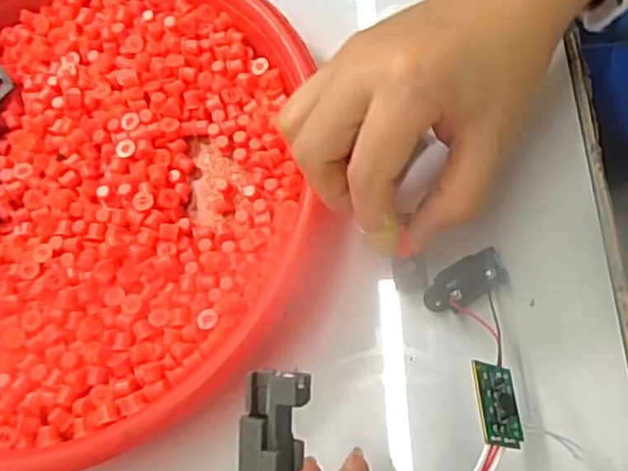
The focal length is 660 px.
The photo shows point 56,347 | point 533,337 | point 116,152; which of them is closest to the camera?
point 533,337

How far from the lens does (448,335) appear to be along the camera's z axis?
0.898 feet

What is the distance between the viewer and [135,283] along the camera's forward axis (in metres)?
0.310

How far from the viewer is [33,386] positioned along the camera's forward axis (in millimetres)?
294

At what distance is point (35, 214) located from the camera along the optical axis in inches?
13.20

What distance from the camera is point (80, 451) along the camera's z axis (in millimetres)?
271

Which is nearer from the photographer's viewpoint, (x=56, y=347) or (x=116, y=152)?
(x=56, y=347)

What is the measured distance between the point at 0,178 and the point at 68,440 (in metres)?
0.136

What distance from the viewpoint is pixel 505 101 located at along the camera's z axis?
0.780 feet

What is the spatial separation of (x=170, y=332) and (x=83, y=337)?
36 millimetres

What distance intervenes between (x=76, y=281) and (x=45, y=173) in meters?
0.063

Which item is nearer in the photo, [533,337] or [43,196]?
[533,337]

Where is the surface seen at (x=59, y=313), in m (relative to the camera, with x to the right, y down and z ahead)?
(-0.106, 0.034, 0.305)

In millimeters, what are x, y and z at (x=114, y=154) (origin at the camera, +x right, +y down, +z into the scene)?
(-91, -38, 336)

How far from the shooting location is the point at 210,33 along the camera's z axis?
0.348 metres

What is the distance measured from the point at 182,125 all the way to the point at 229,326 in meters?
0.111

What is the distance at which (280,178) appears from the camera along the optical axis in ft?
1.034

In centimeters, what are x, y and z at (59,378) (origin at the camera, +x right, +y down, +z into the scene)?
(-10.1, 5.9, 29.2)

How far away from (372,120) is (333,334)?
10.2 centimetres

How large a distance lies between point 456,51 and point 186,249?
154mm

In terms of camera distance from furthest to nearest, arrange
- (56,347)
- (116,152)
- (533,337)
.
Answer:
1. (116,152)
2. (56,347)
3. (533,337)

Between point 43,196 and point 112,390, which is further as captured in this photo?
point 43,196

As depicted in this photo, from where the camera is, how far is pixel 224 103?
33.6 centimetres
